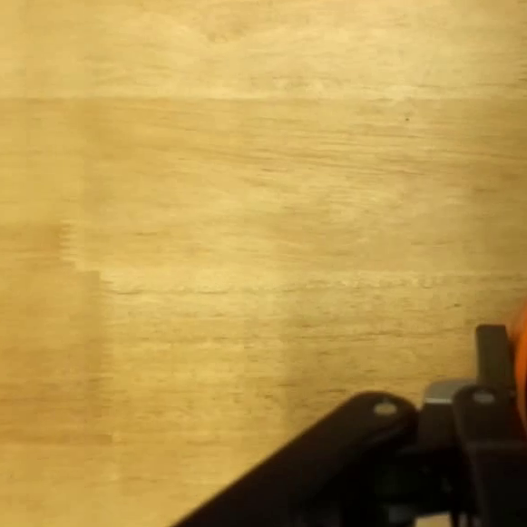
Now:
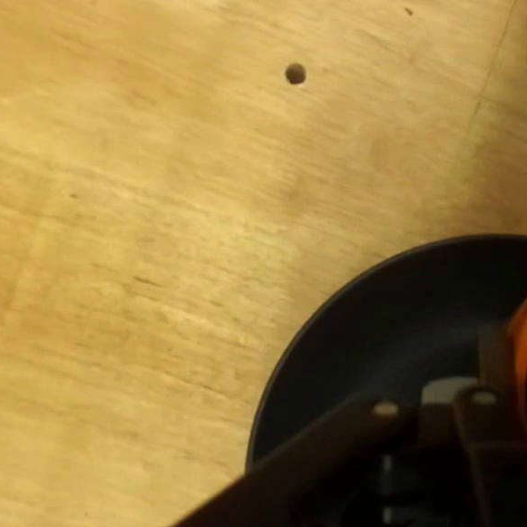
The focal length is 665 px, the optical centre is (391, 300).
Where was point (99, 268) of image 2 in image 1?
hidden
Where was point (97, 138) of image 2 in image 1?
[458, 243]
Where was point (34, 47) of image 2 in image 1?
[370, 181]
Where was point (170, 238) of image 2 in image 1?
out of view
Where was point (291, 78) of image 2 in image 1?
out of view
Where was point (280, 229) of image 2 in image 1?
out of view
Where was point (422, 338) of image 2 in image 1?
moved
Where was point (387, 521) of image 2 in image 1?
on the gripper
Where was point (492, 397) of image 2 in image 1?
on the gripper
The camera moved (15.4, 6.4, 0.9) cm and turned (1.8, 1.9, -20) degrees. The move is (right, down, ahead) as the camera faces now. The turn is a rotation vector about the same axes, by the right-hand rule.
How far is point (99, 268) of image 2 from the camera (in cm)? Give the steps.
Match in image 1: hidden, so can't triangulate
Estimated depth ≈ 28.8 cm
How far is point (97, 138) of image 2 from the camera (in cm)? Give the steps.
Match in image 1: (458, 243)
Lens distortion: small
Corrected for the turn = (458, 243) rotated by (-1.8, -1.9, 20) degrees = (448, 286)
Shift in x = 448 - 97 = 351 px
Pixels from centre = 448 - 391 = 57 px
Depth = (focal length · move right - pixels from centre · move ahead) / shift = (665 · 15.4 - 57 · 0.9) / 351 = (10241 - 51.3) / 351 = 10189.7 / 351 = 29.0 cm
